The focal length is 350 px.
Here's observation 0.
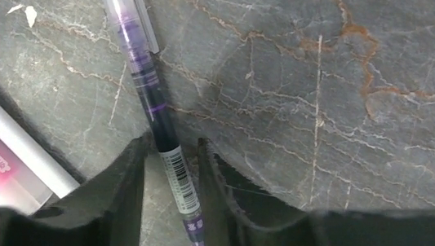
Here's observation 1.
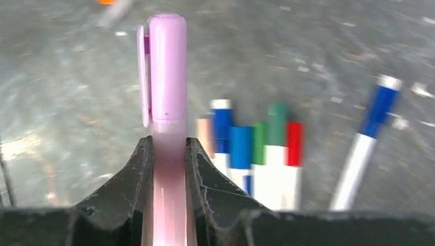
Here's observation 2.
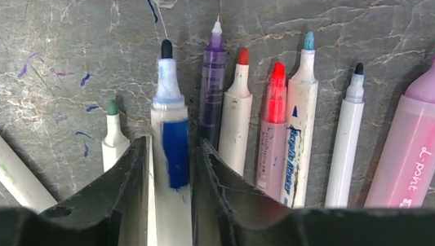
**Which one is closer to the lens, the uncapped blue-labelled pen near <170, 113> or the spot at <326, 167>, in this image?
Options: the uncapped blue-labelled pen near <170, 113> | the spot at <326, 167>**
the uncapped blue-labelled pen near <170, 113>

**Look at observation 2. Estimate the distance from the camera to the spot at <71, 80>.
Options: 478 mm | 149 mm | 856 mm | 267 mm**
149 mm

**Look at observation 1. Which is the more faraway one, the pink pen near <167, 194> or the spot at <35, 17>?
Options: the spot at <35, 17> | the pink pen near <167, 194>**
the spot at <35, 17>

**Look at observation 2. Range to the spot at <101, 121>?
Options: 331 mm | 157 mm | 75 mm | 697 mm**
157 mm

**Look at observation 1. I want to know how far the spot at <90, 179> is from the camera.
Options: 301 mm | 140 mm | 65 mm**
301 mm

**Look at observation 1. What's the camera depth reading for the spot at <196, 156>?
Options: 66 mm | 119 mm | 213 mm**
119 mm

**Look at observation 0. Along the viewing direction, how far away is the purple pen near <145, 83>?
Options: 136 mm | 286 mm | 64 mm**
136 mm

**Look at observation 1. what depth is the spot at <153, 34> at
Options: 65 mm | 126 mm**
126 mm

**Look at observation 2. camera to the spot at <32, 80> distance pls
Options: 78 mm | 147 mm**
147 mm

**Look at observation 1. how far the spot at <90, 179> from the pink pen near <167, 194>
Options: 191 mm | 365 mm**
191 mm

